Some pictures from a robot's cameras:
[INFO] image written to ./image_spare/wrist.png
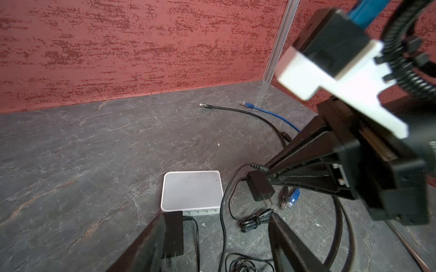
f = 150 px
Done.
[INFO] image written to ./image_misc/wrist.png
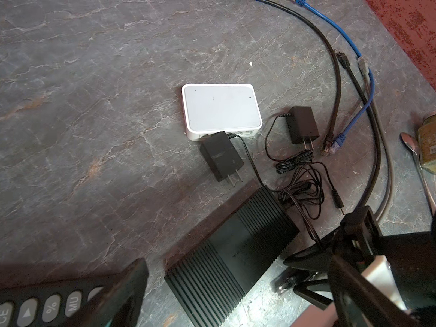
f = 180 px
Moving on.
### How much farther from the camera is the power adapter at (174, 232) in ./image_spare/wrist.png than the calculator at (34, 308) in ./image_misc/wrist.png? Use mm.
68 mm

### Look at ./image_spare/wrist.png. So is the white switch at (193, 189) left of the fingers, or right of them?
Left

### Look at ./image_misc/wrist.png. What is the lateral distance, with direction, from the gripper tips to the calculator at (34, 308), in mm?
158 mm left

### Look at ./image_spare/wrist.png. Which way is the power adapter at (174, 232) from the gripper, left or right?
Left

